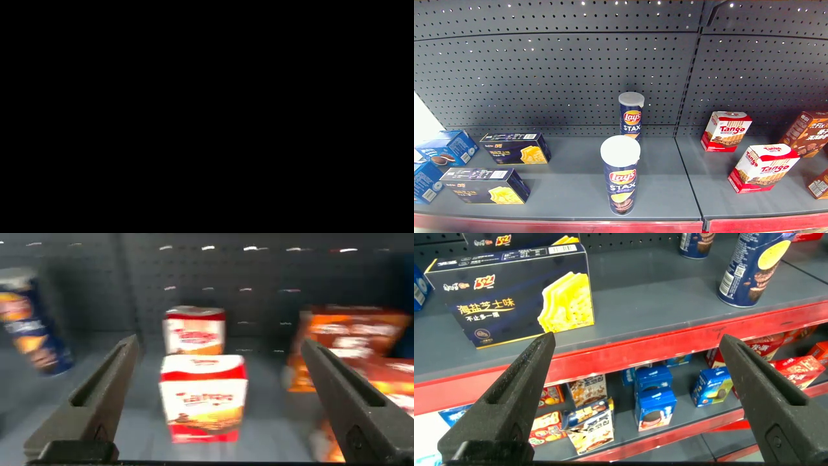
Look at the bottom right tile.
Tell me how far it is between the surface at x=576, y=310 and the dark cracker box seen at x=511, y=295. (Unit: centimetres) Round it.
Best guess: 8 cm.
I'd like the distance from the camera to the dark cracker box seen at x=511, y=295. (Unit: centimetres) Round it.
The dark cracker box seen at x=511, y=295 sits about 24 cm away.
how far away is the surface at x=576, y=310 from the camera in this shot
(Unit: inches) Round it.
Somewhere near 11 in.
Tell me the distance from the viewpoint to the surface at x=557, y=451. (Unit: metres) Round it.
Approximately 0.56 m.
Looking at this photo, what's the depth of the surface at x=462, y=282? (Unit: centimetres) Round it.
Its depth is about 21 cm.
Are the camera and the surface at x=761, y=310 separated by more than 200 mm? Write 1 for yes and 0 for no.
1
